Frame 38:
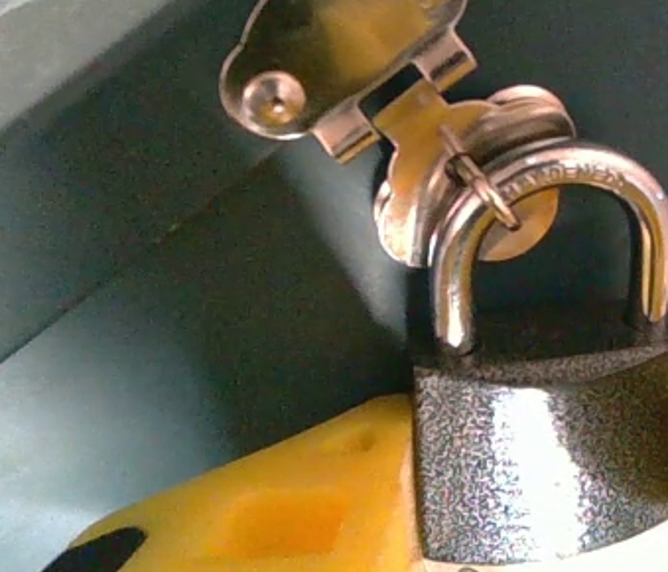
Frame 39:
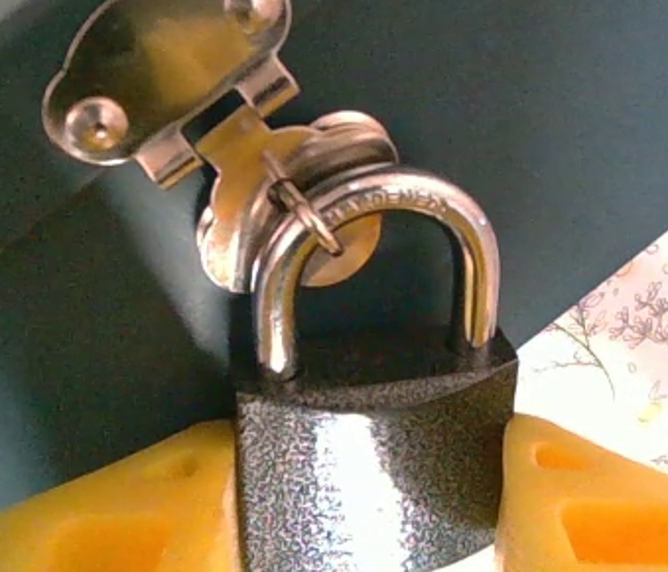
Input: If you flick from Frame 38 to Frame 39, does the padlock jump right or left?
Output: left
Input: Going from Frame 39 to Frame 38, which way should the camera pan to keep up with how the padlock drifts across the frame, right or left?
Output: right
